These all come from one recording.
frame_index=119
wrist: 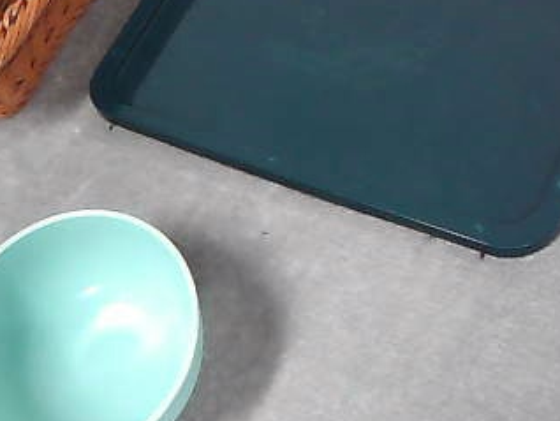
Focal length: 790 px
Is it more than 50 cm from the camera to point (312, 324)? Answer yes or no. No
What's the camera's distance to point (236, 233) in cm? 40.3 cm
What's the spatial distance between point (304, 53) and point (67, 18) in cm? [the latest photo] 14.7 cm
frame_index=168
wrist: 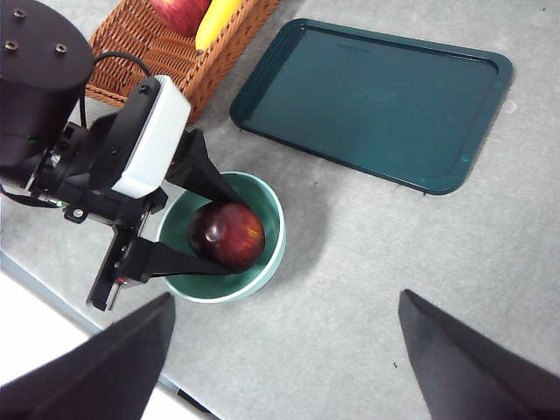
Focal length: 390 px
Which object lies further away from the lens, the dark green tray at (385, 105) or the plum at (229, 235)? The dark green tray
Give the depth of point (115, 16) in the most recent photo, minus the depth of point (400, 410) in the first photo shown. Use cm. 16.6 cm
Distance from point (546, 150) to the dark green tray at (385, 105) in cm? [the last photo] 15.0 cm
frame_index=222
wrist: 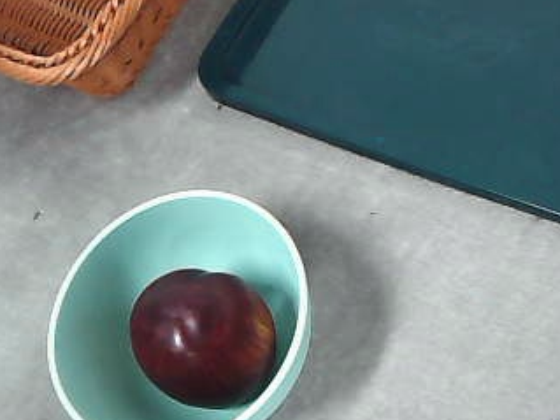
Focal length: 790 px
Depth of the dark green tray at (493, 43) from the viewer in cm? 41.6 cm
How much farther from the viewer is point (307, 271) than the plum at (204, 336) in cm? 6.9 cm
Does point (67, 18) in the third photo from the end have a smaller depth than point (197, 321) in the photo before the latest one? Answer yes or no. No
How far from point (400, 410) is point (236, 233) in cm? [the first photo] 12.2 cm
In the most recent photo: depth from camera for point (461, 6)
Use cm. 43.4 cm
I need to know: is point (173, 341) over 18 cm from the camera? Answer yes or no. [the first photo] Yes
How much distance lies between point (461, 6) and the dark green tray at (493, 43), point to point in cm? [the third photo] 3.3 cm
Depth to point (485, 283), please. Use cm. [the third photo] 36.0 cm
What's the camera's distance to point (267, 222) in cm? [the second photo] 37.0 cm
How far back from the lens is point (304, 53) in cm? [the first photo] 44.4 cm
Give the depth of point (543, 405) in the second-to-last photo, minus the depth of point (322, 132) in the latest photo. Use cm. -35.5 cm
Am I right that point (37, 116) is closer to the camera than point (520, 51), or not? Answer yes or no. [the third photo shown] No
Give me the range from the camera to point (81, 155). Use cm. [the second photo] 24.5 cm
